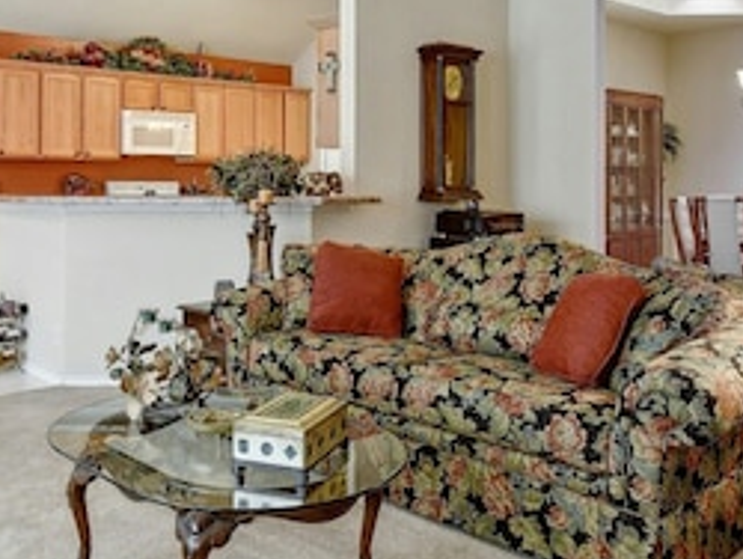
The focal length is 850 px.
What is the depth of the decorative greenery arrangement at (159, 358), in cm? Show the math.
Edges: (147, 307), (147, 409)
Real size ≈ 31.6 cm
Apparent size = 409 − 307 = 102 px
Depth = focal length × real size ÷ apparent size = 850 × 31.6 ÷ 102 = 263.3 cm
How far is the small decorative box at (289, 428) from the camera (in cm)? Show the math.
Edges: (230, 436), (346, 436)
Real size ≈ 29.9 cm
Apparent size = 346 − 230 = 116 px
Depth = focal length × real size ÷ apparent size = 850 × 29.9 ÷ 116 = 219.1 cm
